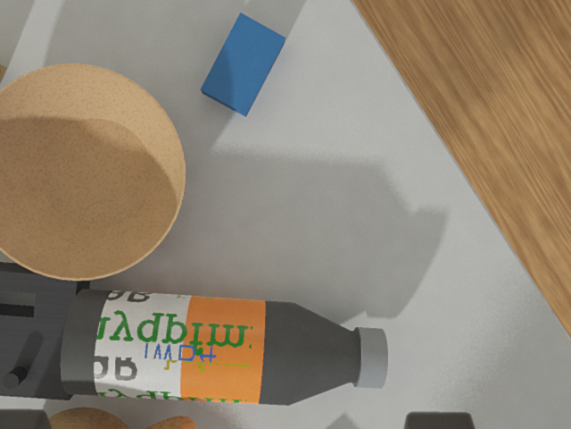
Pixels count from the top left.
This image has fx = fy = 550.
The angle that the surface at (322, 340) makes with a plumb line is 48°.
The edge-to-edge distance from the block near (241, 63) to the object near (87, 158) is 2.5 cm.
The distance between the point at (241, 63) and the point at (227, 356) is 14.5 cm.
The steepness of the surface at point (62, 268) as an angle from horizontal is 72°.
